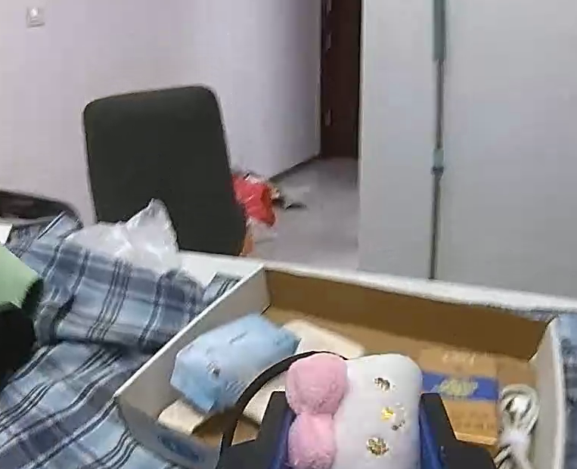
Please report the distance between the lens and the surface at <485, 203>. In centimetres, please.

128.6 centimetres.

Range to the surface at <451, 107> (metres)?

1.250 metres.

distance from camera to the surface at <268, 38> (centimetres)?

326.2 centimetres.

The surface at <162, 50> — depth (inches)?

90.9 inches.

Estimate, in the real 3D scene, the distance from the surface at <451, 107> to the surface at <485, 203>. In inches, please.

11.9 inches.

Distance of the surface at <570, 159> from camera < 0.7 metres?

No.

